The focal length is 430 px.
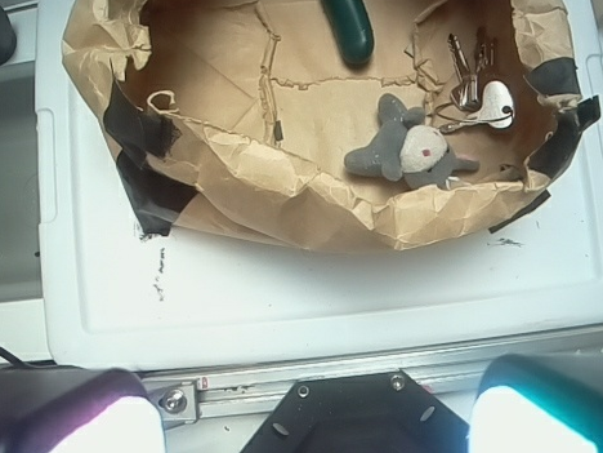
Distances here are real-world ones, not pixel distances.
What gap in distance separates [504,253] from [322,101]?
0.16 m

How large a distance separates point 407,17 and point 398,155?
4.75 inches

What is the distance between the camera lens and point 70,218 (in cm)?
29.1

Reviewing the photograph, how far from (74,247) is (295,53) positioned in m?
0.21

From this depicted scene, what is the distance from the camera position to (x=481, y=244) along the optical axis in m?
0.28

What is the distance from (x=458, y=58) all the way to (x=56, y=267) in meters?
0.32

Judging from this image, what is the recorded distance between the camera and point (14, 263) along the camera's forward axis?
0.986 feet

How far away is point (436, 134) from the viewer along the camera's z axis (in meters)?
0.26

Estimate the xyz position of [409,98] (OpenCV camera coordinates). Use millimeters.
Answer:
(78, -93, 311)

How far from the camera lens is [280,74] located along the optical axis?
12.12 inches

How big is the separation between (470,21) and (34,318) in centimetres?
38.3

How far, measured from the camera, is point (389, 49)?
0.31 meters

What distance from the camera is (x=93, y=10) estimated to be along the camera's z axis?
20.3 centimetres

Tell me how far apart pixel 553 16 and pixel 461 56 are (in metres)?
0.11

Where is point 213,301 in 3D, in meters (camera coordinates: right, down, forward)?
(-0.059, 0.050, 0.283)

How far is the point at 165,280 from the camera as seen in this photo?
0.29 meters

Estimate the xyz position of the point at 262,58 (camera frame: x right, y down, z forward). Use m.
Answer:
(-0.028, -0.120, 0.308)

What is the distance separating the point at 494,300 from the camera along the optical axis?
0.28 metres
